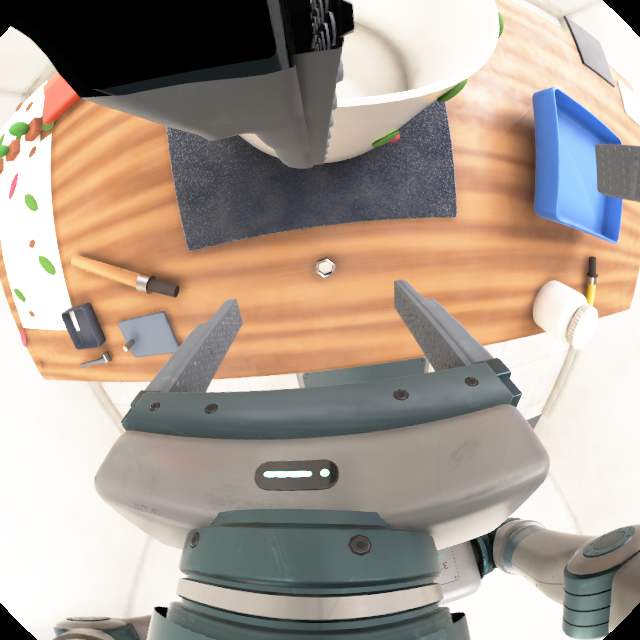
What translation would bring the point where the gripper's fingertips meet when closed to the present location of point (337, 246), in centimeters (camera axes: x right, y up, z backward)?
(2.4, 7.3, -8.8)

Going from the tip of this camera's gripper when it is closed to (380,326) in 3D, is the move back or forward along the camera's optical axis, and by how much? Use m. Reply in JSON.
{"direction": "forward", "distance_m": 0.136}

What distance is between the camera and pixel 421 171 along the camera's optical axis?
9.67 inches

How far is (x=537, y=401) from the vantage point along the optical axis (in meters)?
1.511

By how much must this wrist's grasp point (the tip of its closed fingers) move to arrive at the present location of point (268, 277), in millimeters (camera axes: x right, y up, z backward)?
(-60, 38, -104)

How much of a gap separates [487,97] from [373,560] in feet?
1.400

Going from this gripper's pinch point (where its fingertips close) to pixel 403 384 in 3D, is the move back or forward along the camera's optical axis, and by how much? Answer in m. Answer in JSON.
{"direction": "back", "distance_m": 0.133}

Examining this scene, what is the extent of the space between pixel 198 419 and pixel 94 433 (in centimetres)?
214.2

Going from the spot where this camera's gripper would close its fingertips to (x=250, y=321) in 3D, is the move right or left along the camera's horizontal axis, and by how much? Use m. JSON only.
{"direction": "left", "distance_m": 0.090}

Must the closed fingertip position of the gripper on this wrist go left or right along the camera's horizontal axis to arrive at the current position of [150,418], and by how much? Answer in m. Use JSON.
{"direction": "left", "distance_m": 0.053}

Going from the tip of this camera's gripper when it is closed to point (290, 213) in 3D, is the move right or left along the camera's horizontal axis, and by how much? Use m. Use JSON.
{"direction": "left", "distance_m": 0.030}

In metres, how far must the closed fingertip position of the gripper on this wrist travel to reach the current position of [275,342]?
0.164

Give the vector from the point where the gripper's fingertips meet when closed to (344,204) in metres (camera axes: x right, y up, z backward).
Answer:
(0.031, 0.114, -0.058)

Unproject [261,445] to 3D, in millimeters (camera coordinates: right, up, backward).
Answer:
(-15, -32, -59)

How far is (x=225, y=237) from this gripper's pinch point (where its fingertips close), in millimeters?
155

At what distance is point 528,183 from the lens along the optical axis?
0.244m

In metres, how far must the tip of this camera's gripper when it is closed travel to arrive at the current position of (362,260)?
0.124

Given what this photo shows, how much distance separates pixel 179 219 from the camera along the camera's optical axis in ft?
0.900

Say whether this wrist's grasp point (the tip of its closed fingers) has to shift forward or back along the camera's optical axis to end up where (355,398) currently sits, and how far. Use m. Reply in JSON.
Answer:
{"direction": "back", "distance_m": 0.136}

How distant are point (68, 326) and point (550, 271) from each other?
2.842 ft
